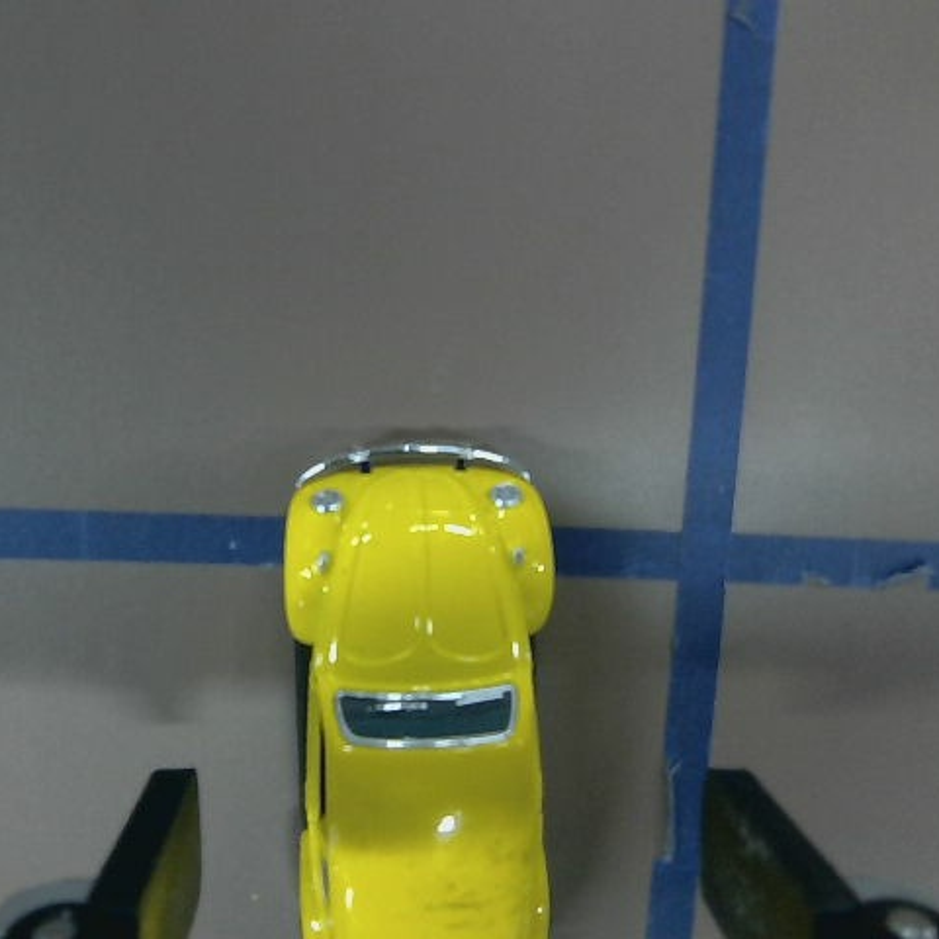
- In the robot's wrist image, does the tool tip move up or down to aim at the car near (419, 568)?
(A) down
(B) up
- B
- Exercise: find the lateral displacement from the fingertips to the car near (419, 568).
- left by 0.5 cm
